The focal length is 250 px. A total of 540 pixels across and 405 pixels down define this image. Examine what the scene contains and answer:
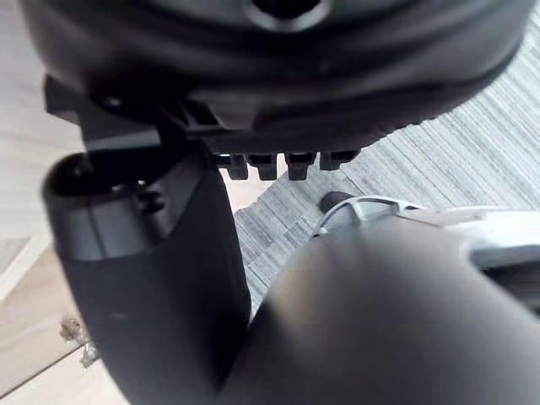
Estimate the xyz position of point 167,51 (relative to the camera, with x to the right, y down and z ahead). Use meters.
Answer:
(-0.017, -0.024, 0.040)

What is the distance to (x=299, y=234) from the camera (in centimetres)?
60.3

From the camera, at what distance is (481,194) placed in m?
0.549

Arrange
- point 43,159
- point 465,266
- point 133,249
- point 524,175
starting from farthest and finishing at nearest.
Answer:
point 524,175 → point 43,159 → point 465,266 → point 133,249

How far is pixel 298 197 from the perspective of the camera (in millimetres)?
599

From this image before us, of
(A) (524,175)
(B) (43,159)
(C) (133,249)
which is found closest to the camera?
(C) (133,249)

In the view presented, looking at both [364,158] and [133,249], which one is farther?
[364,158]

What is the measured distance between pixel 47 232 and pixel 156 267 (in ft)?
0.601

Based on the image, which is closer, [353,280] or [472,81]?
[472,81]

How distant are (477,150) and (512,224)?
59.0cm

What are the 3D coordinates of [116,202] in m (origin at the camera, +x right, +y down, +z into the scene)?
(-0.027, -0.001, 0.043)

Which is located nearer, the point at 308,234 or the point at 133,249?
the point at 133,249

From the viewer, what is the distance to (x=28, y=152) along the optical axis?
0.167 m

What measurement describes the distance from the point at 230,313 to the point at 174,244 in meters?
0.025

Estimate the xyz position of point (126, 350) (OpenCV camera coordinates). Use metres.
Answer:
(-0.031, 0.030, 0.053)

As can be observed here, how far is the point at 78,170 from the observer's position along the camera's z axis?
48 millimetres

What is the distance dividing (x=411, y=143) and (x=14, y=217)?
63.5 cm

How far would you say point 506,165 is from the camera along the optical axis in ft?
1.772

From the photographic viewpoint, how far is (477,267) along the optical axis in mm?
79

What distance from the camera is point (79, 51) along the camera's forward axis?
0.127 ft

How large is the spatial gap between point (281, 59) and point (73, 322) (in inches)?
25.90

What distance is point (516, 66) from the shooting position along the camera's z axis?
1.737 ft

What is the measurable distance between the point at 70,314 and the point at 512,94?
1.023m
